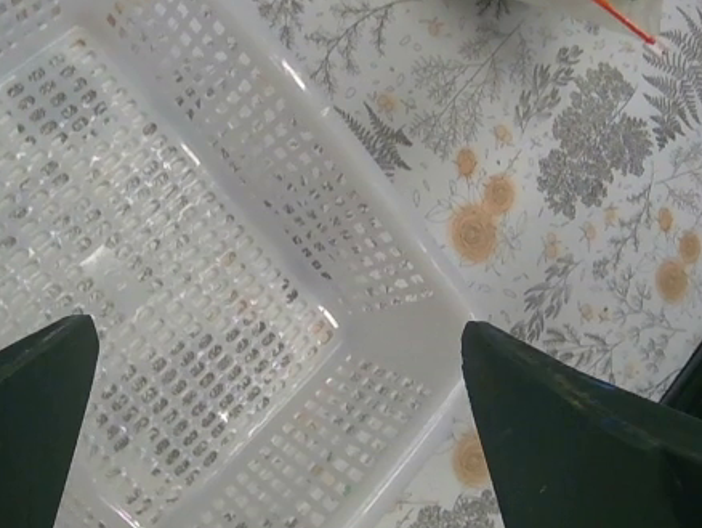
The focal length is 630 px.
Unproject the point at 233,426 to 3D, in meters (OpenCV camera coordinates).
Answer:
(-0.077, 0.105, 0.405)

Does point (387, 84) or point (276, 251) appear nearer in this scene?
point (276, 251)

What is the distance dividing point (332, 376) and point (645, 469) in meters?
0.37

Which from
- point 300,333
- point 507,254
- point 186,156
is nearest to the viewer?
point 186,156

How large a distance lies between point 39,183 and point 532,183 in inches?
14.87

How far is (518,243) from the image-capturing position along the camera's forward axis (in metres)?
0.52

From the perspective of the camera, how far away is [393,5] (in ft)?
1.58

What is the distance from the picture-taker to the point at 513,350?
123mm

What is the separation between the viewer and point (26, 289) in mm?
352

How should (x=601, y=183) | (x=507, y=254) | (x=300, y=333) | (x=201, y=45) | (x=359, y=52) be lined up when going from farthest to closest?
(x=601, y=183) → (x=507, y=254) → (x=359, y=52) → (x=300, y=333) → (x=201, y=45)

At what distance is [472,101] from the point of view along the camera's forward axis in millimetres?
510

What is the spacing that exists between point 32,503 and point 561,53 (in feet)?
1.82

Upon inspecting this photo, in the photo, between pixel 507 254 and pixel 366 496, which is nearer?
pixel 366 496

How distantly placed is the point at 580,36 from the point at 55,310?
1.598 ft

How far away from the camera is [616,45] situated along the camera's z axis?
58.8 cm

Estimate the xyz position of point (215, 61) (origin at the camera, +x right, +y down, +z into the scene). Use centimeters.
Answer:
(-7.5, -11.2, 34.1)

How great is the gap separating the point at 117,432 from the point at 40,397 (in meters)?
0.28

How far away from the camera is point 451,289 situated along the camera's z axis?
0.36 meters

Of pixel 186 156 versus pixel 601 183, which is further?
pixel 601 183

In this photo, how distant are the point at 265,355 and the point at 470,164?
0.730ft

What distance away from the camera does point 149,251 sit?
1.273 feet

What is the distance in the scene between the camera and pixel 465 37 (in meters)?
0.51

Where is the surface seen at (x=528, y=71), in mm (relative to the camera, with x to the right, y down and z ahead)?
(146, -160, 539)
